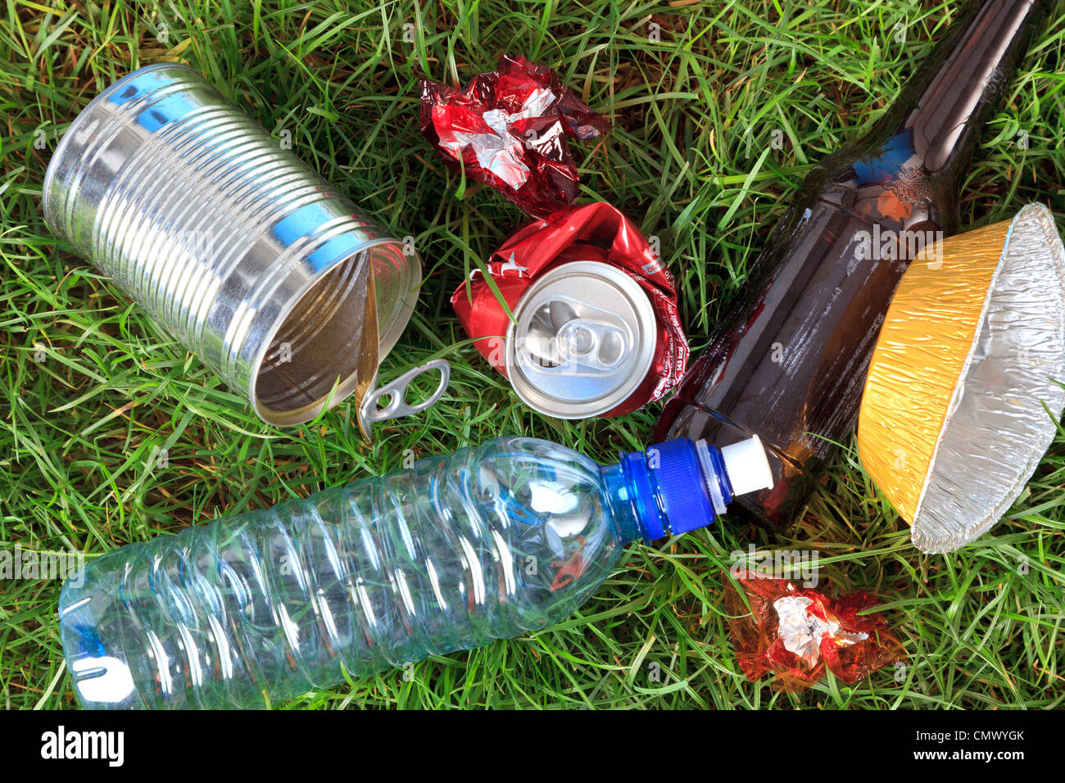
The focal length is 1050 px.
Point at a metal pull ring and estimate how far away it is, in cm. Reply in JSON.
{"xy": [401, 394], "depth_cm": 36.5}
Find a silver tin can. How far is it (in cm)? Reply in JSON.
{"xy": [233, 243], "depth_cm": 32.8}
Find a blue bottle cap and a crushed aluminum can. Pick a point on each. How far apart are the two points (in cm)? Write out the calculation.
Blue bottle cap: pixel (677, 486), depth ≈ 32.3 cm
Crushed aluminum can: pixel (577, 315), depth ≈ 36.4 cm
Difference in the image plane ≈ 6.3 cm
Depth difference = 36.4 − 32.3 = 4.1 cm
Straight-line distance = √(difference in the image plane² + depth difference²) = √(6.3² + 4.1²) = 7.5 cm
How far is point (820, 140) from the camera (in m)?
0.390
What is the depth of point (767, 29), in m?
0.383
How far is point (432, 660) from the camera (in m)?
0.385
